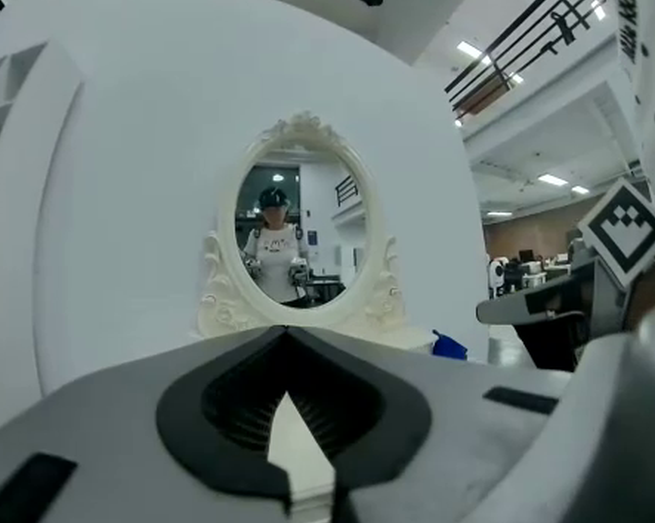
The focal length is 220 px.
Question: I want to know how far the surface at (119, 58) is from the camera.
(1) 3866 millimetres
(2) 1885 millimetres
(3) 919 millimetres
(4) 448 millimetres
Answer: (4) 448 millimetres

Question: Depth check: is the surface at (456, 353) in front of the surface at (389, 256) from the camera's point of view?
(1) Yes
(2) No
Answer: (1) Yes

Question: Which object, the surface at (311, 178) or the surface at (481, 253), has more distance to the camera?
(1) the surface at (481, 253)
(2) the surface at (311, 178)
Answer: (1) the surface at (481, 253)

